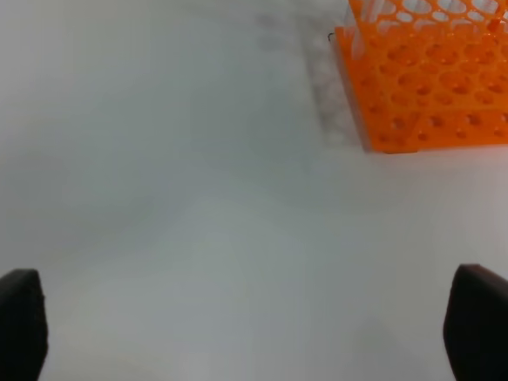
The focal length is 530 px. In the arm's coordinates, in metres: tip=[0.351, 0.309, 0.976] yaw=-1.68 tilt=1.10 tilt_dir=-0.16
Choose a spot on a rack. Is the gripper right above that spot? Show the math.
Rack: pixel (429, 66)
Spot straight below the gripper: below the image
Gap right in the image ≈ 0.199 m
Gap up in the image ≈ 0.337 m
Image right, in the arm's axes = (cos(yaw), sin(yaw)) = (cos(-1.68), sin(-1.68)) = (-0.109, -0.994)
Image up, in the arm's axes = (-sin(yaw), cos(yaw)) = (0.994, -0.109)
Move = gap right × image right + gap up × image up = 0.199 × (-0.109, -0.994) + 0.337 × (0.994, -0.109) = (0.313, -0.235) m
New position = tip + move = (0.351, 0.309) + (0.313, -0.235) = (0.664, 0.074) m
Length of the move = √(0.313² + (-0.235)²) = 0.391 m
Lined up (within 0.02 m)? 0.391 ≥ 0.02, so no
